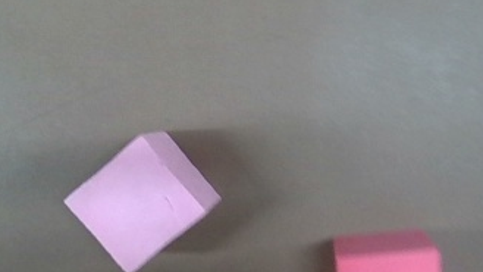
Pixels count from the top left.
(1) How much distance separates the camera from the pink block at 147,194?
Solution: Its depth is about 33.0 cm.
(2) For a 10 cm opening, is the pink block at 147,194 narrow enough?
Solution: yes
